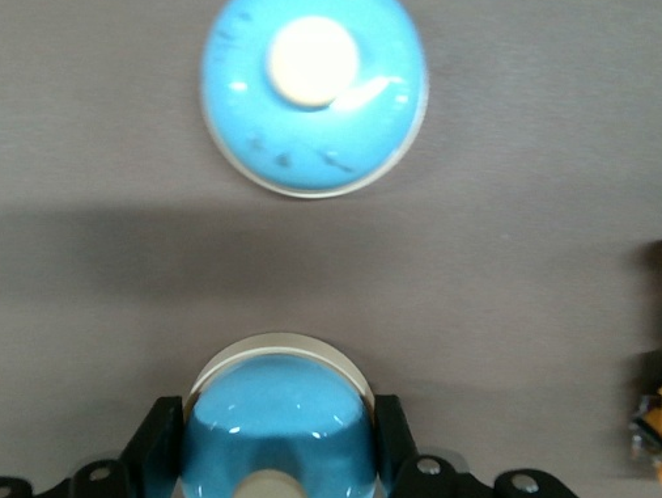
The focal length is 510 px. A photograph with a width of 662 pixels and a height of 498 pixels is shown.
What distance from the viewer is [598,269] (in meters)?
0.163

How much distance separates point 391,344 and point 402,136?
0.069 meters

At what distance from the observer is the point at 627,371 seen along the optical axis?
168 millimetres

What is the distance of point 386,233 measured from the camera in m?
0.160

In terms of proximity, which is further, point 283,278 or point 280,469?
point 283,278

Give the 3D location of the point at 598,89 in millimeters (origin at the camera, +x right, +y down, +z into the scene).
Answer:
(81, -48, 155)

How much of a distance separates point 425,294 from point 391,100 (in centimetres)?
6.7

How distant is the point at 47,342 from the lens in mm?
162

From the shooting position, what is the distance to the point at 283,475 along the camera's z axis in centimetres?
12.8

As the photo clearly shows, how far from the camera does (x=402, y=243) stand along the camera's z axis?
0.526ft

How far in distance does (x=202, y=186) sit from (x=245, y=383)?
61 mm

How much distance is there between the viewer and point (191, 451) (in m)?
0.140

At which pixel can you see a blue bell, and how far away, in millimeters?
[278,443], 132 millimeters

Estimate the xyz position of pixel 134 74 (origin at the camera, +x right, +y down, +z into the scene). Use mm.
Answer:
(-60, -54, 151)

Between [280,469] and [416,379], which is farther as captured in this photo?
[416,379]

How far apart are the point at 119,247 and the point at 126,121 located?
3.9cm

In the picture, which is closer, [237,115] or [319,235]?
[237,115]

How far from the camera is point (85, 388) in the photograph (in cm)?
16.5
